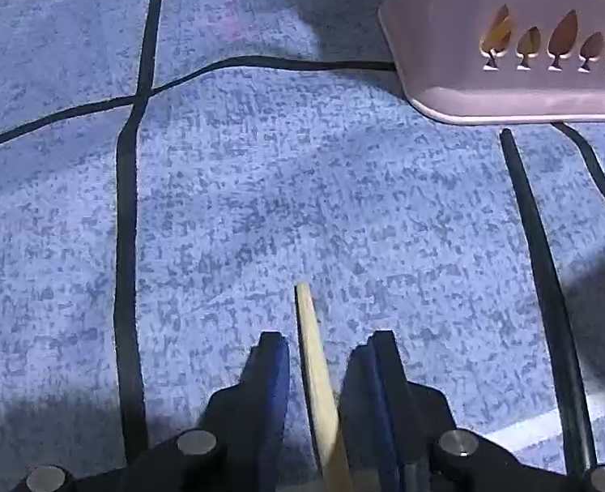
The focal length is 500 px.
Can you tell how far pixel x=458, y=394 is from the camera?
That's 12.0 centimetres.
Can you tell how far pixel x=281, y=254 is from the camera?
That's 14.4 centimetres.
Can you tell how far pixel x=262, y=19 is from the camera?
That's 21.9 centimetres.
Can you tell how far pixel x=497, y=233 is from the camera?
That's 14.6 centimetres.
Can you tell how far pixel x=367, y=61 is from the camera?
That's 19.8 centimetres.
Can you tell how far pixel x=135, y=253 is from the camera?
That's 14.4 centimetres.
